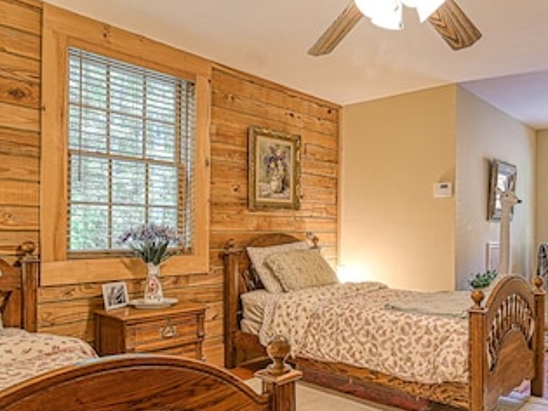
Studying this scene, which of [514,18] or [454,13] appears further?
[514,18]

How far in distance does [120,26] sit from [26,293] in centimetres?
180

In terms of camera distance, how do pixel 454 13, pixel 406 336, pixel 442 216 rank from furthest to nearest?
1. pixel 442 216
2. pixel 406 336
3. pixel 454 13

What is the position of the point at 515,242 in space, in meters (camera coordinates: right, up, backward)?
(2.91, -0.46, -5.86)

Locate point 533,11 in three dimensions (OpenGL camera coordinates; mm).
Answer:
(1567, 1153, -3078)

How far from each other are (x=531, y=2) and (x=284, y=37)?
154 centimetres

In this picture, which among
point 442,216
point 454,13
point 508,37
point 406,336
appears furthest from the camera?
point 442,216

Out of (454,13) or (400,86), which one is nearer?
(454,13)

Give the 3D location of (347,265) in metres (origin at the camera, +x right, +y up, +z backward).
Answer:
(0.78, -0.65, -5.19)

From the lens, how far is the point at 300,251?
4314 millimetres

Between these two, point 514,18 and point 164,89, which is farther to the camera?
point 164,89

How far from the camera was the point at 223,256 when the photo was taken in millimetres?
4043

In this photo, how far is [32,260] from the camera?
9.50 feet

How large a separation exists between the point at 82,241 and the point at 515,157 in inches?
195

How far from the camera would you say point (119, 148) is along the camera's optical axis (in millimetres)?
3492

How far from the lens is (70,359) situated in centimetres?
201

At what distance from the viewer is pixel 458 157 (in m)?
4.57

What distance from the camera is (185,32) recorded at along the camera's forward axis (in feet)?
11.6

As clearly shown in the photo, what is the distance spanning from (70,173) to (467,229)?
347cm

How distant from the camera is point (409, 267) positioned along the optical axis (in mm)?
4717

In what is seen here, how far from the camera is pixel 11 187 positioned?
114 inches

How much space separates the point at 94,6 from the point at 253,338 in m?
2.48

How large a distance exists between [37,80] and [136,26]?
0.76 m
